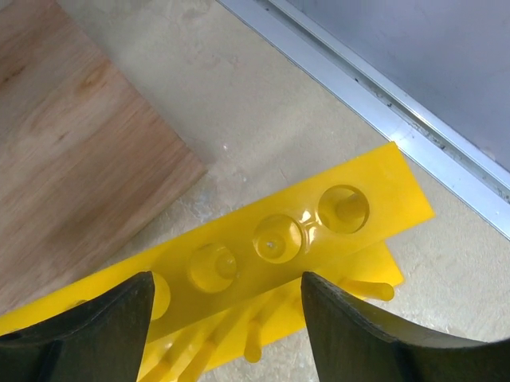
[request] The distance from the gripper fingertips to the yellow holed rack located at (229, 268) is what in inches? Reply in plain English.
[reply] Right now, the yellow holed rack is 0.2 in from the gripper tips.
